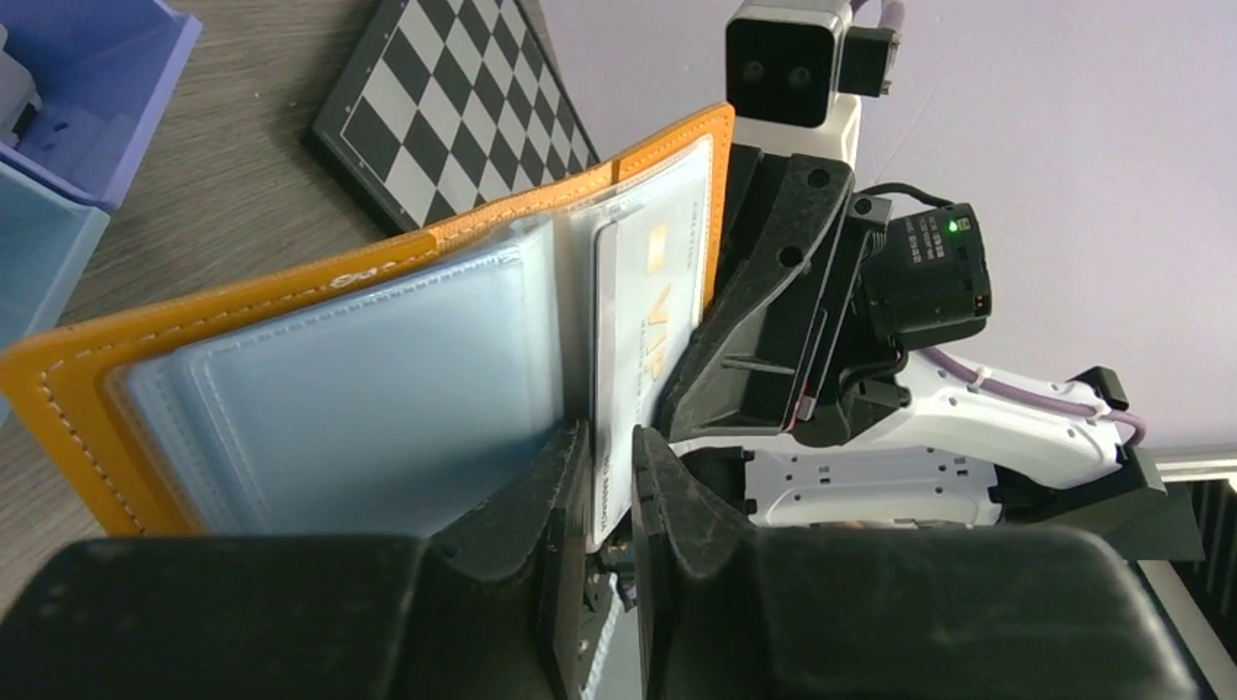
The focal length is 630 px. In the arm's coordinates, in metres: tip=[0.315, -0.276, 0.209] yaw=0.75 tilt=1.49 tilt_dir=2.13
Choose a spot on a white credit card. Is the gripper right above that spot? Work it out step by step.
White credit card: pixel (649, 323)
Going straight down, the gripper lands at: (605, 429)
Error right in the image ≈ 0.000 m
Error up in the image ≈ 0.026 m
Image right, in the arm's axes = (cos(yaw), sin(yaw)) = (cos(0.75), sin(0.75)) = (0.732, 0.682)
Image up, in the arm's axes = (-sin(yaw), cos(yaw)) = (-0.682, 0.732)
Move = error right × image right + error up × image up = 0.000 × (0.732, 0.682) + 0.026 × (-0.682, 0.732) = (-0.018, 0.019) m
Goal = tip + move = (0.315, -0.276) + (-0.018, 0.019) = (0.297, -0.257) m
Distance to move = √((-0.018)² + 0.019²) = 0.026 m
Lined up (within 0.02 m)? 0.026 ≥ 0.02, so no
